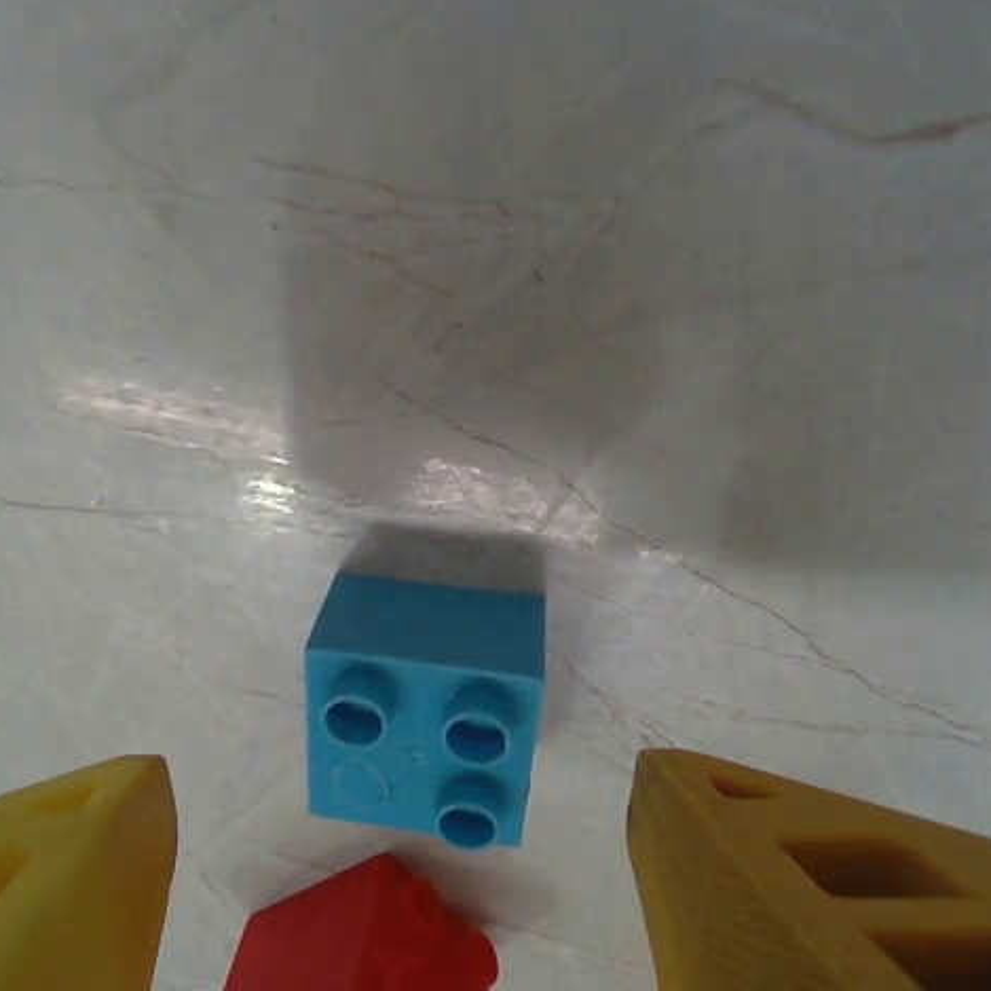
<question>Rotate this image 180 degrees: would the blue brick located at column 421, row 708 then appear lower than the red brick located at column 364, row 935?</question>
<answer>Yes</answer>
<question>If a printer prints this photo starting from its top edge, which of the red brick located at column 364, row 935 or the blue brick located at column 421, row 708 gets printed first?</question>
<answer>The blue brick</answer>
